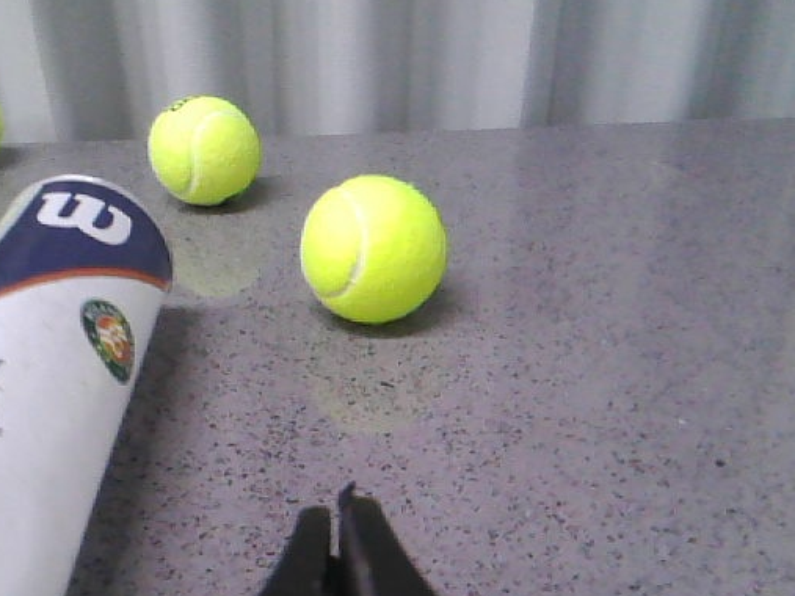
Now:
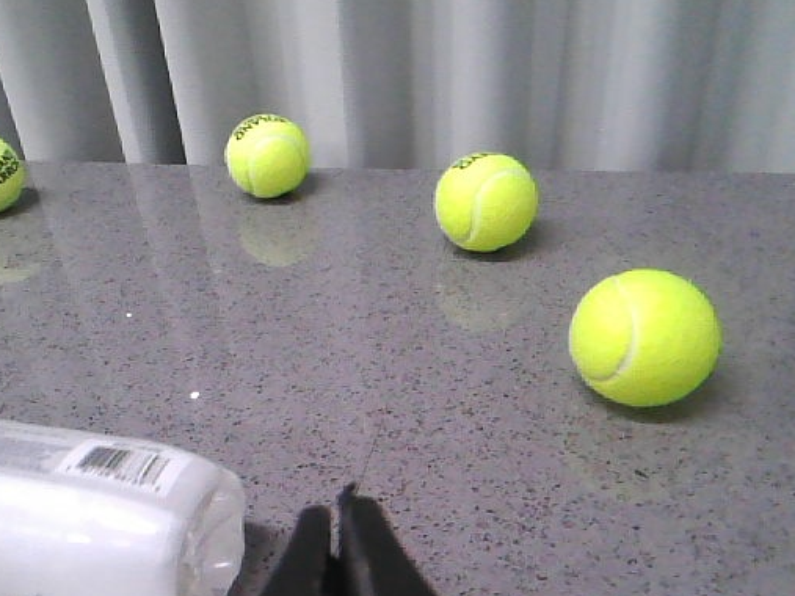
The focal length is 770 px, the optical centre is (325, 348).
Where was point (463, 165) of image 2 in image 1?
[175, 108]
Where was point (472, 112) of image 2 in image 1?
[186, 76]
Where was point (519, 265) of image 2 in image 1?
[249, 215]
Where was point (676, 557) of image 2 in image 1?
[430, 455]
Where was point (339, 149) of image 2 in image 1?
[44, 123]
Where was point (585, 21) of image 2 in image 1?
out of view
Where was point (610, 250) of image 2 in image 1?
hidden
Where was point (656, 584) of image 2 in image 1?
[412, 484]
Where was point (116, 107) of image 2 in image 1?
out of view
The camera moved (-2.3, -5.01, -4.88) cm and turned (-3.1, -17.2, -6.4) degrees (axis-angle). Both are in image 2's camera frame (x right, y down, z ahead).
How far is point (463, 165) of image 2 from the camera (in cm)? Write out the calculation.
In image 1: (175, 108)
Lens distortion: small
Corrected for the turn = (175, 108) rotated by (3.1, 17.2, 6.4) degrees = (438, 61)
Disparity in y = 61 - 165 = -104 px
Pixels from centre = 61 - 348 = -287 px
Depth = (focal length * move down - pixels from centre * move ahead) / disparity = (770 * (-5.01) - (-287) * (-4.88)) / (-104) = (-3857.7 - 1400.56) / (-104) = -5258.26 / (-104) = 50.6 cm
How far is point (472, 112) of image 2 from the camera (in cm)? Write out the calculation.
In image 1: (186, 76)
Lens distortion: small
Corrected for the turn = (186, 76) rotated by (3.1, 17.2, 6.4) degrees = (452, 28)
Disparity in y = 28 - 112 = -84 px
Pixels from centre = 28 - 348 = -320 px
Depth = (focal length * move down - pixels from centre * move ahead) / disparity = (770 * (-5.01) - (-320) * (-4.88)) / (-84) = (-3857.7 - 1561.6) / (-84) = -5419.3 / (-84) = 64.5 cm
